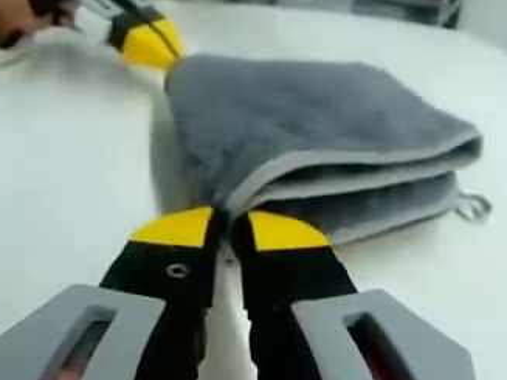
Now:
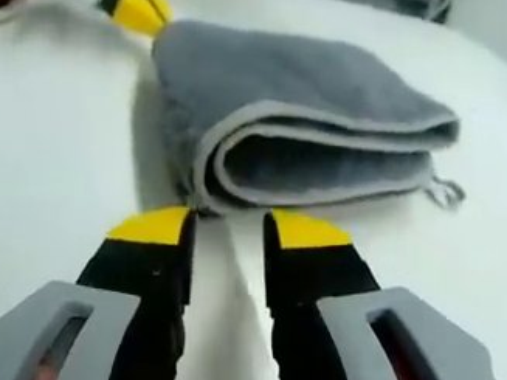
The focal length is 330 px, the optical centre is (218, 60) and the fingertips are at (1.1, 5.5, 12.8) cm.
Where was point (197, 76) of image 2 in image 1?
[214, 114]
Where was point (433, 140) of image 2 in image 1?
[457, 159]
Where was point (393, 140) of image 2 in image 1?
[419, 166]
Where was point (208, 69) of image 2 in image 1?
[225, 105]
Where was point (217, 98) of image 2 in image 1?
[237, 137]
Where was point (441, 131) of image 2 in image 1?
[465, 149]
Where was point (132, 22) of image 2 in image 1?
[142, 57]
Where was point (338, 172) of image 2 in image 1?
[367, 206]
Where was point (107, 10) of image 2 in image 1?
[116, 45]
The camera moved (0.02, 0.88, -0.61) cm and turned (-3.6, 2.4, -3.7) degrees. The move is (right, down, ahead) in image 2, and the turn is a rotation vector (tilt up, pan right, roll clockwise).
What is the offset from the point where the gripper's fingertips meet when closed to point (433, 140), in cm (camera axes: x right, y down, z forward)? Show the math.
Match in image 1: (457, 159)
Lens distortion: too large to triangulate
Depth by eye ≈ 15.9 cm
Right of the camera ≈ 12.5 cm
Down from the camera ≈ 4.6 cm
From the fingertips = (right, down, depth) - fingertips = (12.5, 4.6, 15.9) - (1.1, 5.5, 12.8) = (11.4, -0.9, 3.1) cm
Between the fingers? no
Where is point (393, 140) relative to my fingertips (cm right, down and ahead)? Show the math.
Match in image 1: (419, 166)
Lens distortion: too large to triangulate
Depth by eye ≈ 15.1 cm
Right of the camera ≈ 9.0 cm
Down from the camera ≈ 4.1 cm
From the fingertips = (right, down, depth) - fingertips = (9.0, 4.1, 15.1) - (1.1, 5.5, 12.8) = (7.9, -1.4, 2.3) cm
Between the fingers? no
